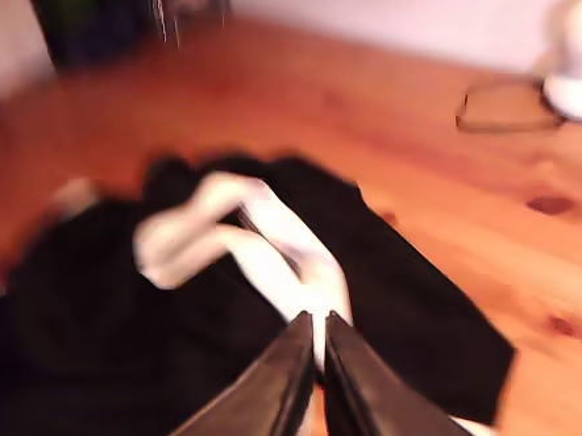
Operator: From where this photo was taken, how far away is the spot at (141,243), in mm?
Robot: 422
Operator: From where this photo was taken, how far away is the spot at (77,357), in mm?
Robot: 428
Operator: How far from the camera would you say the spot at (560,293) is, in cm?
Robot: 43.9
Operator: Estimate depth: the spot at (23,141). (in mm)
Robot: 704
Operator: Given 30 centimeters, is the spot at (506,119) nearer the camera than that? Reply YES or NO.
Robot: NO
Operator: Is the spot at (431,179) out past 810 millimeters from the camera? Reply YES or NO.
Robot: NO
